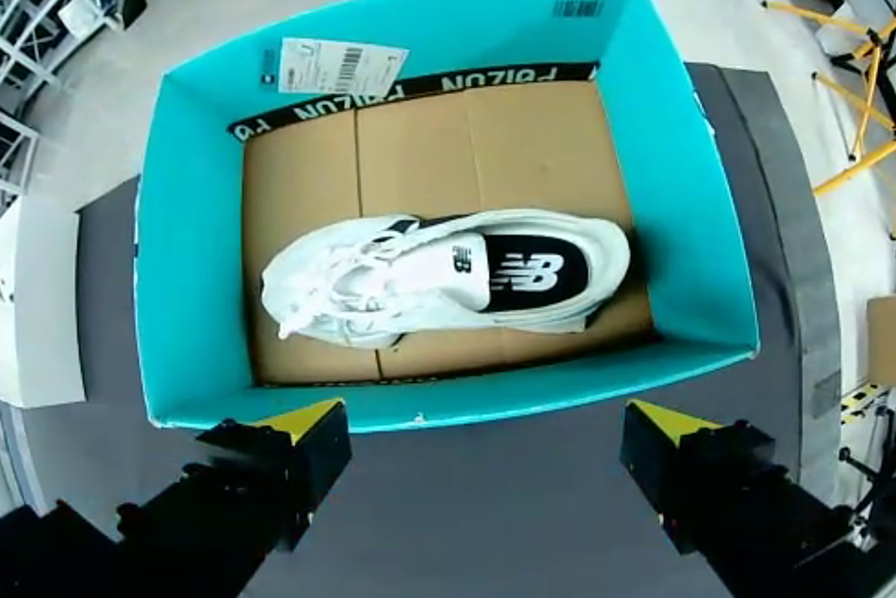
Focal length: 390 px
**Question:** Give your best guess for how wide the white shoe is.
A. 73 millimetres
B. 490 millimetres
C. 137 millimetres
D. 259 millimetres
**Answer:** A

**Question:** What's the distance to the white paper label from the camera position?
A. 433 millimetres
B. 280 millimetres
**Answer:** B

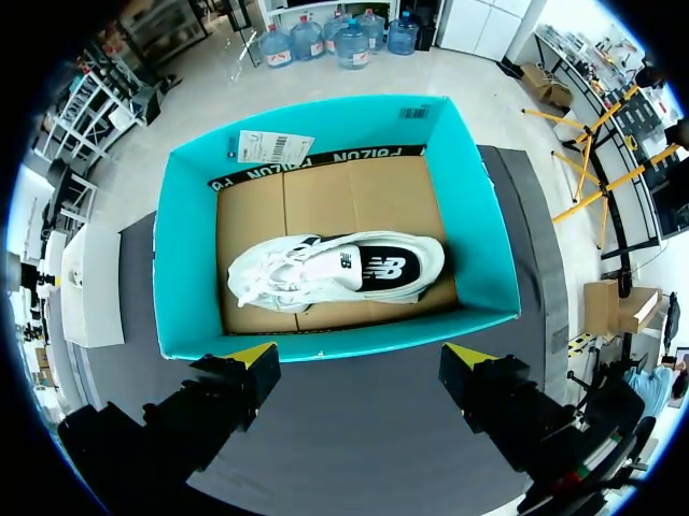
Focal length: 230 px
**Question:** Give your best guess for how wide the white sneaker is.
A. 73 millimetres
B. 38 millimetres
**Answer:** A

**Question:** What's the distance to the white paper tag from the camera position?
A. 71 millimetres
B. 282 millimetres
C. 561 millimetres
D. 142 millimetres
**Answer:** B

